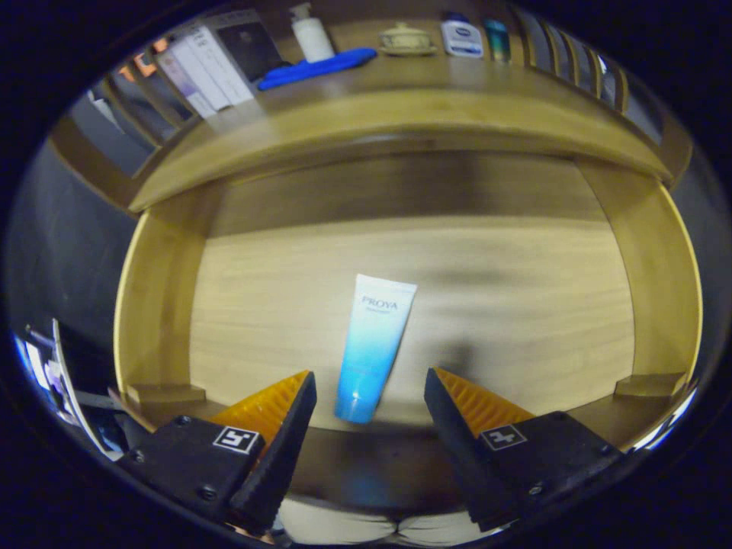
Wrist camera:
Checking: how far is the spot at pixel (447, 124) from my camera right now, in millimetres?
The camera sees the spot at pixel (447, 124) at a depth of 109 millimeters.
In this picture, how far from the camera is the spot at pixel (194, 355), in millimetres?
By my estimate, the spot at pixel (194, 355) is 232 millimeters from the camera.
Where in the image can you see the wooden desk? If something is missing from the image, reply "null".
(426, 107)
